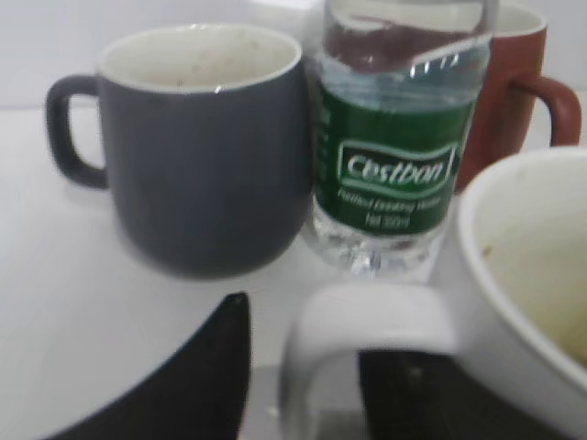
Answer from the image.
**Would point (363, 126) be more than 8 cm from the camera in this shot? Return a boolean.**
True

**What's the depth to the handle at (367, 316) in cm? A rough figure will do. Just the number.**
10

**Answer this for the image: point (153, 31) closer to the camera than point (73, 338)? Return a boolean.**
False

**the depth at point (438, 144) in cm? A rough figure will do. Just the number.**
16

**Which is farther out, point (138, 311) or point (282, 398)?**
point (138, 311)

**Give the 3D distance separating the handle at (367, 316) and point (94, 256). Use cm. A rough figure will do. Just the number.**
14

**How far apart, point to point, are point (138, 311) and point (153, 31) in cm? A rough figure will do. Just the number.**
12

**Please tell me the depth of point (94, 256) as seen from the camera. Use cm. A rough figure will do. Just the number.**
20

